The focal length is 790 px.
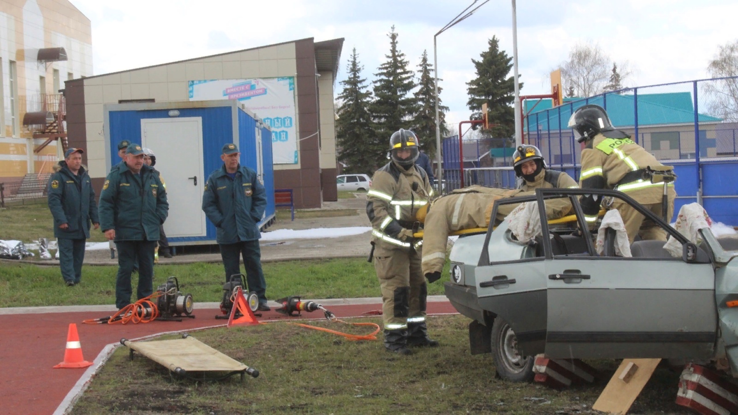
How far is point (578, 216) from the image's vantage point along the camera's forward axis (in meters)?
5.41

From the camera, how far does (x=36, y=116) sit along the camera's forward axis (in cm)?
4578

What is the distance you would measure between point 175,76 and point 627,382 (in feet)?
88.8

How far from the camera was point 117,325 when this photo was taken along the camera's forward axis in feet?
29.0

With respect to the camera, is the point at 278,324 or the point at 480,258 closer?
the point at 480,258

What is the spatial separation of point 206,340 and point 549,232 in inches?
149

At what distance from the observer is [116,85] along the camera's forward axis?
30188mm

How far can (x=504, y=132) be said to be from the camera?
61.6m

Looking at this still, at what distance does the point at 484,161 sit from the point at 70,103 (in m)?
18.4

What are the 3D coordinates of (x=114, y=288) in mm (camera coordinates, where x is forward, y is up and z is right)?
(11211, -1154, -3613)

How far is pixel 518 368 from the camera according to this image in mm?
5902

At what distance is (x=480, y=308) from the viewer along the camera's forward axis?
581 cm

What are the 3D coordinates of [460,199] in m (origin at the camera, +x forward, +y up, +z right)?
(6.50, 0.06, 0.75)

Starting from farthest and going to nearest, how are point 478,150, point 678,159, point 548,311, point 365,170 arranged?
point 365,170, point 478,150, point 678,159, point 548,311

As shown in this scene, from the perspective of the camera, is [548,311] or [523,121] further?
[523,121]

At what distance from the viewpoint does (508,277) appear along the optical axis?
5.43m

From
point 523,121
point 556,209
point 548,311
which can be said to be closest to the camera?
point 548,311

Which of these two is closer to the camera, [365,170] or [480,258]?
[480,258]

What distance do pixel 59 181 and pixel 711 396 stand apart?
374 inches

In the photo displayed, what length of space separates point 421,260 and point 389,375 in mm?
1224

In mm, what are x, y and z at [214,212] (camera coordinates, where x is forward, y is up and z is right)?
(9414, -63, -1837)

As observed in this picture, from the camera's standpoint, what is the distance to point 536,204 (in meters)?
5.62

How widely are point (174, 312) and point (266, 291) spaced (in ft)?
6.30
